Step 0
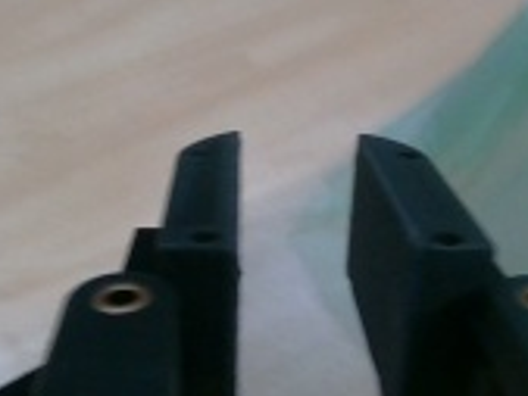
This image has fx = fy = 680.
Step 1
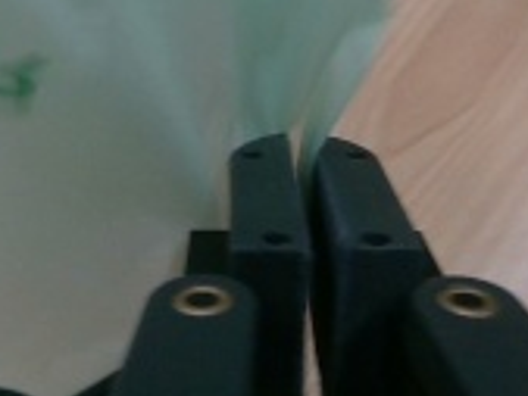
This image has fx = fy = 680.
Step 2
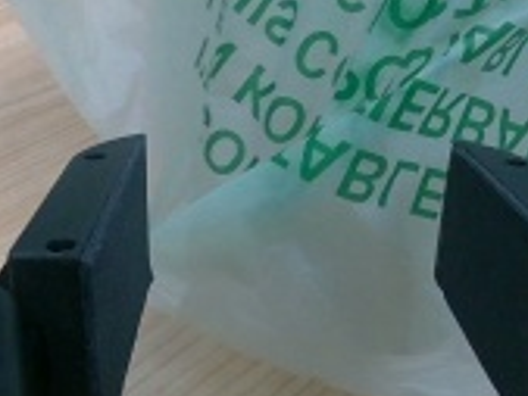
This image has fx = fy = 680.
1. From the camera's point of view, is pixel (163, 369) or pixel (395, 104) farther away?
pixel (163, 369)
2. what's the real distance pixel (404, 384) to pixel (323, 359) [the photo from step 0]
15.1 cm
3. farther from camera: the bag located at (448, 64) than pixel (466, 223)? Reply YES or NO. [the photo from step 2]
YES
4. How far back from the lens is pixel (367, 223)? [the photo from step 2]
13.6 cm
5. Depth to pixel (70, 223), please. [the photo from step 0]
25.2 cm
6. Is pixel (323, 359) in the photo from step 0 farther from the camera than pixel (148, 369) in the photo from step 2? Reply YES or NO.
YES
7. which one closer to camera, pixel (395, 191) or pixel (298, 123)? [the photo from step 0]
pixel (395, 191)
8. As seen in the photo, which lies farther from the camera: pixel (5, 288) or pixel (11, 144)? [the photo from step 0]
pixel (11, 144)
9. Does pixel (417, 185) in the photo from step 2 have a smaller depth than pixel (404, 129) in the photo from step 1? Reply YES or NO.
YES
